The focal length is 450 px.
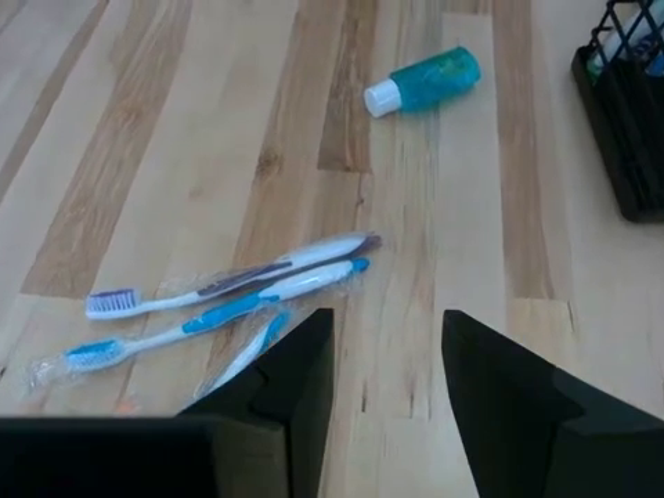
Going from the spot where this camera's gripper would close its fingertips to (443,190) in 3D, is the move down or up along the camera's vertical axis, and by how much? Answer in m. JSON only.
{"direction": "up", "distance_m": 0.060}

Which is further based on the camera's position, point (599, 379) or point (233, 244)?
point (233, 244)

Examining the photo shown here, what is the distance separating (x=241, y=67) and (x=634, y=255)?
0.33m

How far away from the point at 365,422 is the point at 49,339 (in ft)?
0.65

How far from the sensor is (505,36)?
0.38m

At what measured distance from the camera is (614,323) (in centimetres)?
26.5

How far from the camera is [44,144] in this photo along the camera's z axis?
0.35 m

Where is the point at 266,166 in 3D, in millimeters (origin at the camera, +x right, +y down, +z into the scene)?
(-48, -60, 330)

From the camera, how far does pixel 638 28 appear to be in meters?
0.29

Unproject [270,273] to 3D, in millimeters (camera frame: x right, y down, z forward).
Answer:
(-39, 15, 285)

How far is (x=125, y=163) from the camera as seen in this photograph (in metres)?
0.34

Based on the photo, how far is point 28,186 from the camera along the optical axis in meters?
0.33

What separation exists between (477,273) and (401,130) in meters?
0.13

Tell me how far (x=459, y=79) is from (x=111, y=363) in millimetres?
309

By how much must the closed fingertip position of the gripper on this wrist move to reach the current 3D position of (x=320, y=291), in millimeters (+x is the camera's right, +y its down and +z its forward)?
(-21, 8, 175)

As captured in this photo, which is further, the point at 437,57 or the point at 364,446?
the point at 437,57

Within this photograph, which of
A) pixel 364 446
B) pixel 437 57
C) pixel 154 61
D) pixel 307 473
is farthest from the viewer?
pixel 154 61

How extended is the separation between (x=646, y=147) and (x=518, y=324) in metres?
0.16

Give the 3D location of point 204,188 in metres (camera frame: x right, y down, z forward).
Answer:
(-0.091, -0.043, 0.324)

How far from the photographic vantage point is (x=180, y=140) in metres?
0.34

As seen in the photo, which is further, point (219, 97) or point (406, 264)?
point (219, 97)

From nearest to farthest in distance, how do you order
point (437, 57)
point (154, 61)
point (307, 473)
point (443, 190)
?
point (307, 473), point (443, 190), point (437, 57), point (154, 61)

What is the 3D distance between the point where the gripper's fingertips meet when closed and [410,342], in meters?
0.17

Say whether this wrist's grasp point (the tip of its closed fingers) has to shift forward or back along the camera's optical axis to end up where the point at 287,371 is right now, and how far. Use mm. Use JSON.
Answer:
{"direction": "back", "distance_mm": 36}

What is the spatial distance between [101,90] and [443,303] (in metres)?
0.32

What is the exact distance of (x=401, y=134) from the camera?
0.34 metres

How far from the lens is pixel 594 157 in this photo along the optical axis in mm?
320
